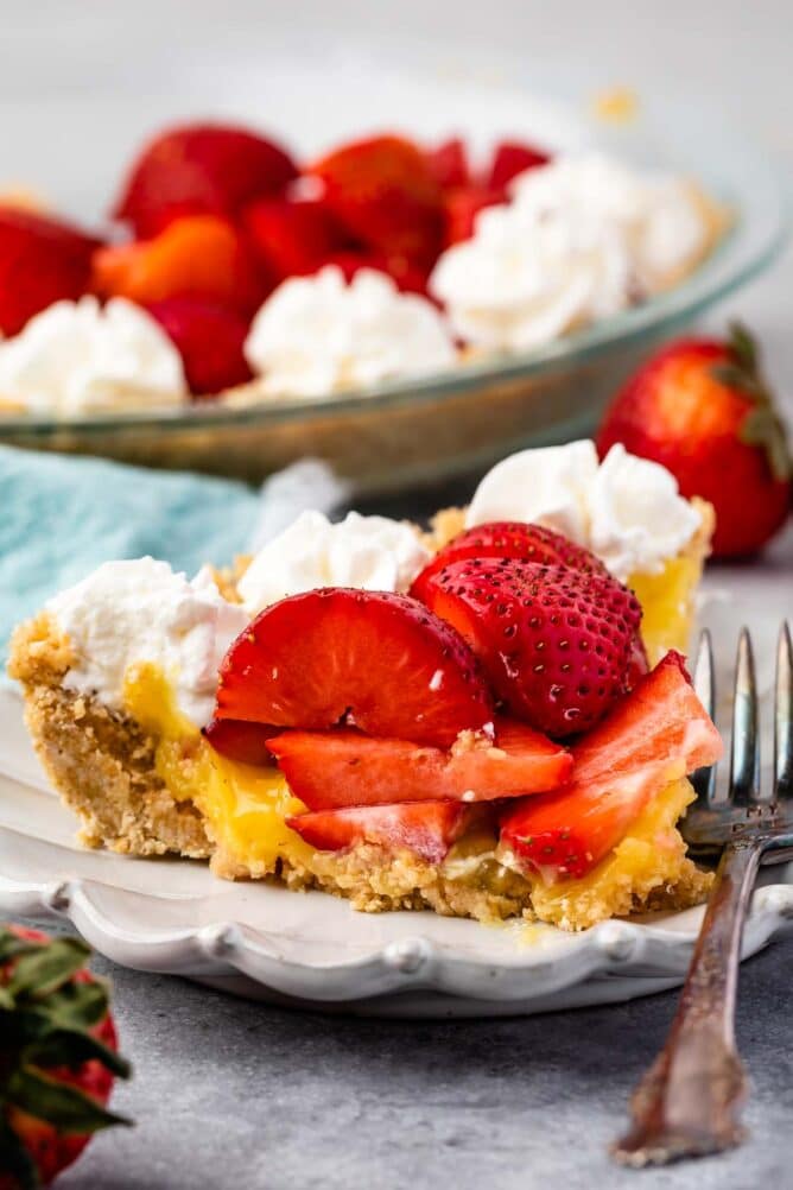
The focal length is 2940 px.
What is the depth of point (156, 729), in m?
0.504
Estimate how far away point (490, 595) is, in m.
0.495
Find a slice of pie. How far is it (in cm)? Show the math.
Location: (401, 701)
Opposite edges: (30, 720), (691, 687)
Size in the image = √((691 − 30)² + (720 − 687)²) = 662 px
True size ≈ 11.1 cm
Distance = focal length × true size ÷ size in the image = 2940 × 11.1 ÷ 662 = 49.3 cm
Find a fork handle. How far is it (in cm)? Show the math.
Location: (700, 1037)
Opposite edges: (670, 1160), (746, 839)
Size in the image = √((746 − 670)² + (1160 − 839)²) = 330 px
True size ≈ 4.7 cm
Distance = focal length × true size ÷ size in the image = 2940 × 4.7 ÷ 330 = 41.9 cm
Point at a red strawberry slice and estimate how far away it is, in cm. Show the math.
Location: (418, 767)
Opposite edges: (281, 767), (572, 763)
Size in the image = √((572 − 281)² + (767 − 763)²) = 291 px
True size ≈ 4.8 cm
Distance = focal length × true size ÷ size in the image = 2940 × 4.8 ÷ 291 = 48.5 cm
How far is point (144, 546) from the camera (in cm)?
64.4
